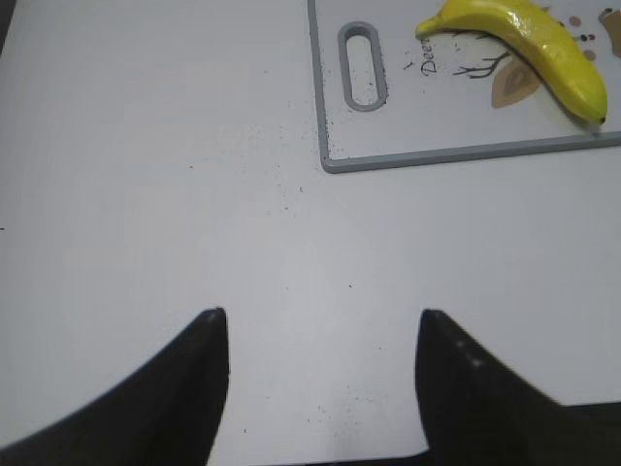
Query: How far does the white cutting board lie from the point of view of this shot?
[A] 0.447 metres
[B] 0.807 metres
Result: [A]
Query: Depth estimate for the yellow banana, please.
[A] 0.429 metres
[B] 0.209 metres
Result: [A]
